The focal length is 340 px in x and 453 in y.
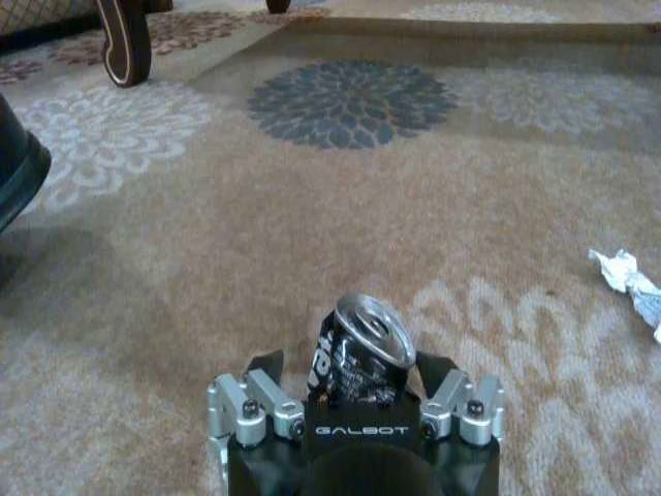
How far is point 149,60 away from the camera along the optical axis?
71.9 centimetres

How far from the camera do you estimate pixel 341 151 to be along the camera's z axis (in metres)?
0.458

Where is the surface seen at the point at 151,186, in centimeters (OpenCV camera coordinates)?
(-23.0, -6.5, 42.1)

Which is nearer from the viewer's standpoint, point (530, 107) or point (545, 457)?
point (545, 457)

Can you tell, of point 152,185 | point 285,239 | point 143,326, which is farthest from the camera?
point 152,185

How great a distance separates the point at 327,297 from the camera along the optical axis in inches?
10.90

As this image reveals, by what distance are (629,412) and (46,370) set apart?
0.393 m

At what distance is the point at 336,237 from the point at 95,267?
0.234 meters

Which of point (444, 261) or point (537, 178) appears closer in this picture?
point (444, 261)

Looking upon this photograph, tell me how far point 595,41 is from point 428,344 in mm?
843

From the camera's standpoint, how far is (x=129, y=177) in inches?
17.34

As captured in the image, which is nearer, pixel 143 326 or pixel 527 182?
pixel 143 326

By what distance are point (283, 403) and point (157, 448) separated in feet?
0.397

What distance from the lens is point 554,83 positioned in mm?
591

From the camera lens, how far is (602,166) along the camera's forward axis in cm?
39.4

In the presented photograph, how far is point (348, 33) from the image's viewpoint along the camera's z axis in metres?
0.931

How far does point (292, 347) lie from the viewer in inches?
9.73

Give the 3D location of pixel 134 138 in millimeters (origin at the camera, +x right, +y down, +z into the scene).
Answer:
(-311, -137, 522)

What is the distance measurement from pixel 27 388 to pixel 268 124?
39.0 centimetres

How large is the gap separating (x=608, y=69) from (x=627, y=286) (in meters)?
0.541

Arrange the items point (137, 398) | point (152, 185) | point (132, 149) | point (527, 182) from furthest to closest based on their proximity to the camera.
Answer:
point (132, 149) > point (152, 185) > point (527, 182) > point (137, 398)

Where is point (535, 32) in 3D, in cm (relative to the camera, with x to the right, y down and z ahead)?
(51.0, -42.2, 84.1)

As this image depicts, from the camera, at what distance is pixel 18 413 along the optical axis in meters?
0.225
